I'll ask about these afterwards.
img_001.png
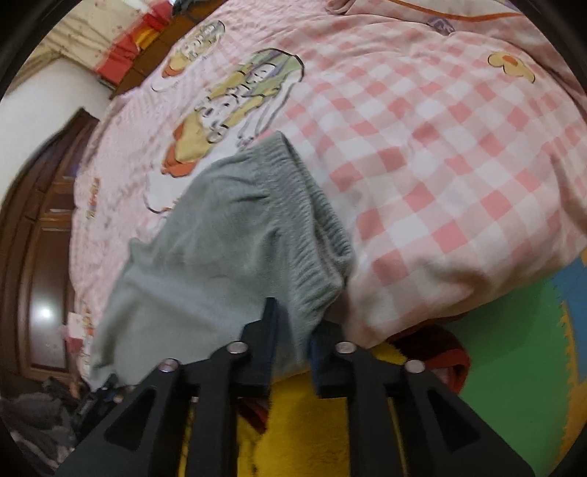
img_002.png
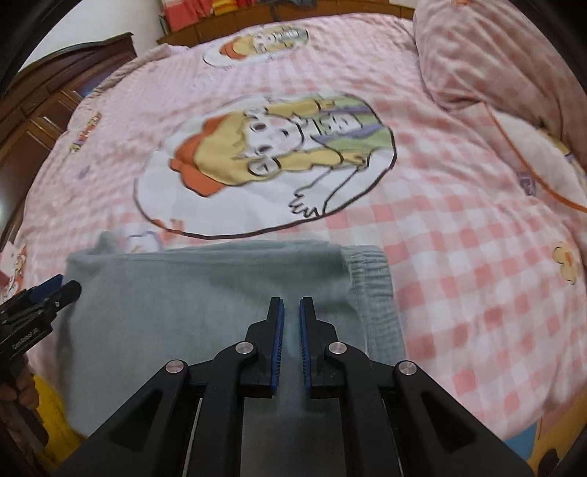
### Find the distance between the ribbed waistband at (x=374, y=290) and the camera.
11.2 cm.

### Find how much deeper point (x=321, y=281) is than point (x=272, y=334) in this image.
3.4 cm.

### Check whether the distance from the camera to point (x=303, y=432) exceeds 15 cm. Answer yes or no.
No.

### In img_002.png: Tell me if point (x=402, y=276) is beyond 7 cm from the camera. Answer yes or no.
Yes.

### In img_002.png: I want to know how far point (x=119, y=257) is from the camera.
14.7 cm.

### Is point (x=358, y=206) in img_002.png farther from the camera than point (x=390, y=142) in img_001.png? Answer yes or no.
Yes.

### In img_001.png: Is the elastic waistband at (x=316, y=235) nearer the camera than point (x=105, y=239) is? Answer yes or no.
Yes.

